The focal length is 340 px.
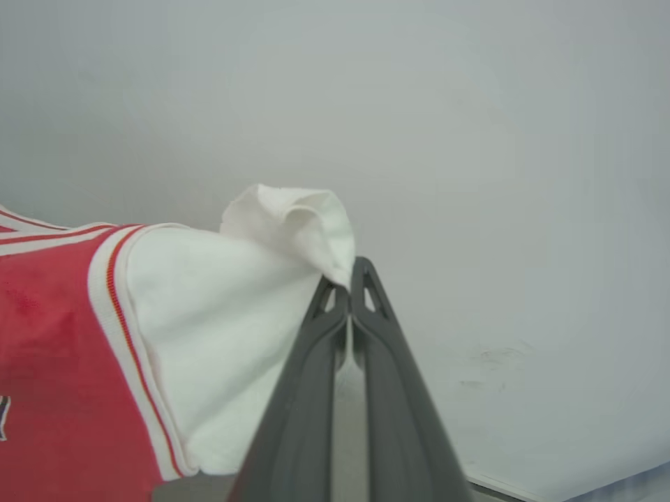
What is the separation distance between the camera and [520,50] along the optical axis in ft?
0.920

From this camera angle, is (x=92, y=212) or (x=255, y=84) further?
(x=92, y=212)

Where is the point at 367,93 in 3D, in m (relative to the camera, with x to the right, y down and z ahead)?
(0.037, -0.180, 0.385)

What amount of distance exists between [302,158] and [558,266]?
0.392 m

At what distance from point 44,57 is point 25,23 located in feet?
0.133

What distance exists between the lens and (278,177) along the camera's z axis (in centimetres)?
46.6

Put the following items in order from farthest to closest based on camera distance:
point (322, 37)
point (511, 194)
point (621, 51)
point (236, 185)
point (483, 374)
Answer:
point (483, 374)
point (236, 185)
point (511, 194)
point (322, 37)
point (621, 51)

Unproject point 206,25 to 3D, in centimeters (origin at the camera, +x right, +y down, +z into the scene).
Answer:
(-14.3, -25.2, 37.5)

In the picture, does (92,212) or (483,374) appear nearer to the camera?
(92,212)

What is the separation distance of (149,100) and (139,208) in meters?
0.171

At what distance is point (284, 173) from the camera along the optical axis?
462mm

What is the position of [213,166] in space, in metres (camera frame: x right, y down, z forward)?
(-0.166, -0.116, 0.470)

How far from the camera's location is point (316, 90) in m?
0.395

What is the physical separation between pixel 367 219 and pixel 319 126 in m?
0.143

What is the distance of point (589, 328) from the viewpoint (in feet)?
1.748

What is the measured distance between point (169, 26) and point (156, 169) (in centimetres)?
18.5

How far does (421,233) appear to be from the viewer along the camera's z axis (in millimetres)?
485

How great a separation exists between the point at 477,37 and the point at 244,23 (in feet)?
0.807

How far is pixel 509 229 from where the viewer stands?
45.6 cm

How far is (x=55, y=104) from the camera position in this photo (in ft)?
1.483

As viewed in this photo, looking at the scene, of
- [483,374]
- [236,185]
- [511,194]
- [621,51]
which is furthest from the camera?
[483,374]

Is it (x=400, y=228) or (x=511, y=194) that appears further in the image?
(x=400, y=228)

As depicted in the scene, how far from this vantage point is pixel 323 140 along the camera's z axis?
1.405 ft
